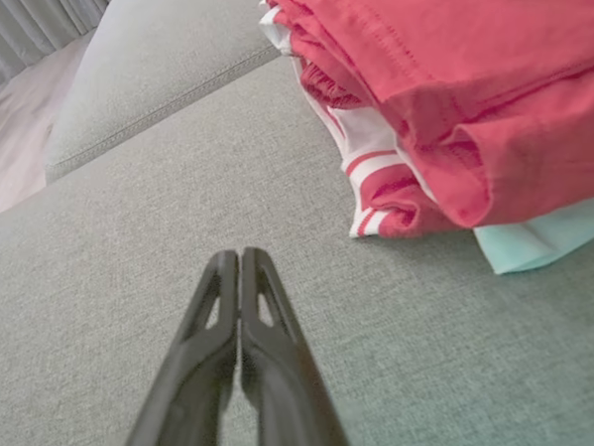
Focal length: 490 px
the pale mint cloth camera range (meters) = 0.168
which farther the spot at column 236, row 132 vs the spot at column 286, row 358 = spot at column 236, row 132
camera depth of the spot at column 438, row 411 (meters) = 0.147
